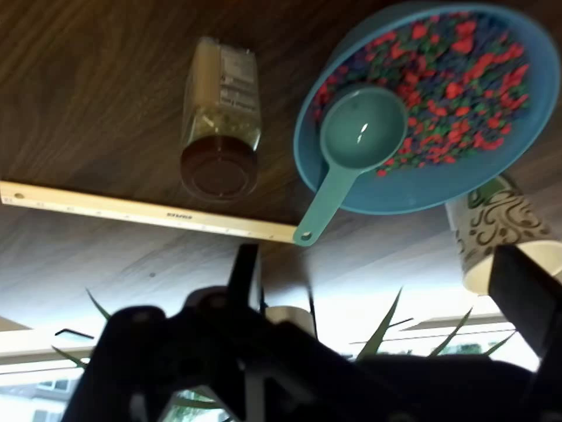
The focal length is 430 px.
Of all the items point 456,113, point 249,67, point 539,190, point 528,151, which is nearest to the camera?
point 249,67

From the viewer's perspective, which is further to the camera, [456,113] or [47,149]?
[47,149]

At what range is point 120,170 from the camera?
382 mm

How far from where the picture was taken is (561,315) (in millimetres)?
102

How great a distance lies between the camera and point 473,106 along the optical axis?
29.6 cm

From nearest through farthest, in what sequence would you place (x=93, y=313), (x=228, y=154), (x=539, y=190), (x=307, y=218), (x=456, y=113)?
(x=228, y=154), (x=456, y=113), (x=307, y=218), (x=539, y=190), (x=93, y=313)

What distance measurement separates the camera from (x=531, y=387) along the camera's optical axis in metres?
0.074

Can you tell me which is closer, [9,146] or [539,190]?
[9,146]

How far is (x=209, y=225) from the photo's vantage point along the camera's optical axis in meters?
0.453

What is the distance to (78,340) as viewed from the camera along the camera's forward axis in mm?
653

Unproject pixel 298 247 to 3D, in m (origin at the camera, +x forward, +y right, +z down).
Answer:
(0.511, 0.021, 0.044)

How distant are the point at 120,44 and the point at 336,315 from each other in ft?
1.722

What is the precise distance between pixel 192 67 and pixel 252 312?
0.204 meters

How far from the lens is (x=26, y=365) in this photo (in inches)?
42.74

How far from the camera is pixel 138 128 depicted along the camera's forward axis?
13.63 inches

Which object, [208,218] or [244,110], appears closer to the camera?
[244,110]

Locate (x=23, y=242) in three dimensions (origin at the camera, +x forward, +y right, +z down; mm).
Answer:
(453, -267, 33)

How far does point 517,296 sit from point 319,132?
184mm

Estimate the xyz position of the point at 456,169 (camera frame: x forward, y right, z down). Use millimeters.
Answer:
(349, 144, -34)

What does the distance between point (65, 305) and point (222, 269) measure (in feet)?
0.713

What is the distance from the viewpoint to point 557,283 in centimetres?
12.5

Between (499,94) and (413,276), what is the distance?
35.9 centimetres

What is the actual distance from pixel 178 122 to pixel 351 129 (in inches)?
5.43
